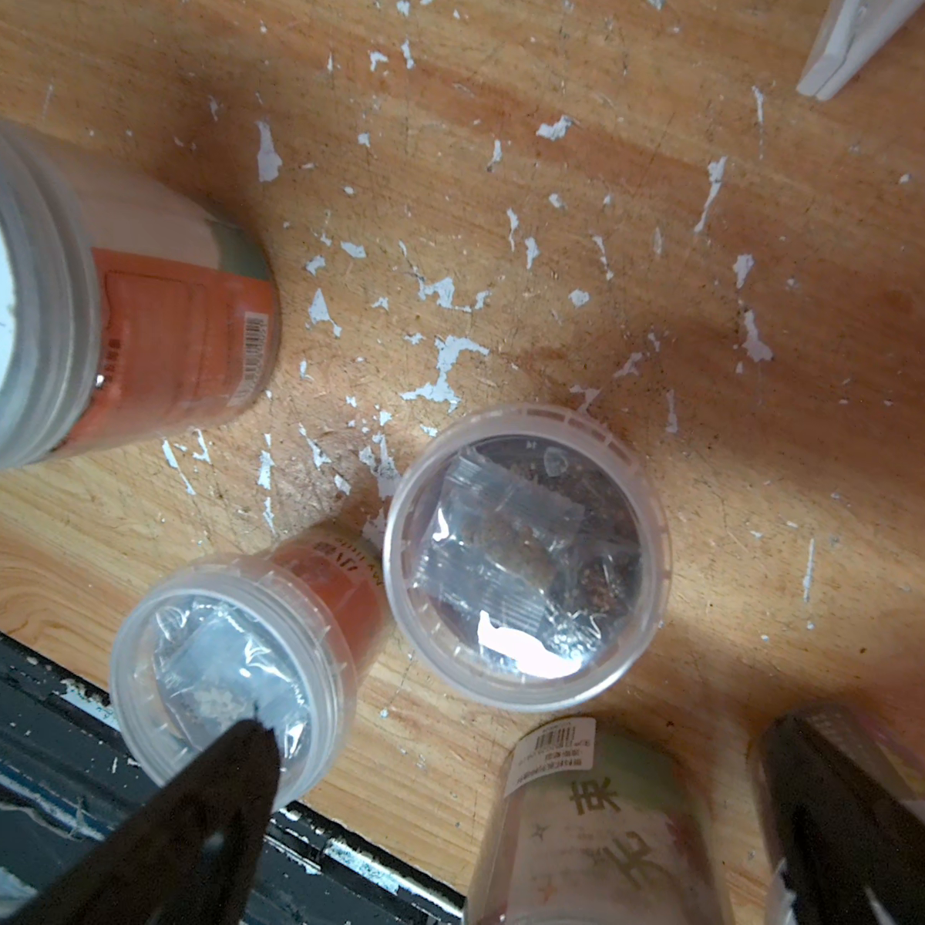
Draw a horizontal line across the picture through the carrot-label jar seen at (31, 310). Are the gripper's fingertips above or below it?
Below.
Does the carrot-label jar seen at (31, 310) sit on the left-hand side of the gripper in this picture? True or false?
true
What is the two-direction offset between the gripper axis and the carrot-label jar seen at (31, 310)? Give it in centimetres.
Left: 10.4 centimetres, up: 6.4 centimetres.
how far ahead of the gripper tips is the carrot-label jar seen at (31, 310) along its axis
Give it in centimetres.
4.8 centimetres.
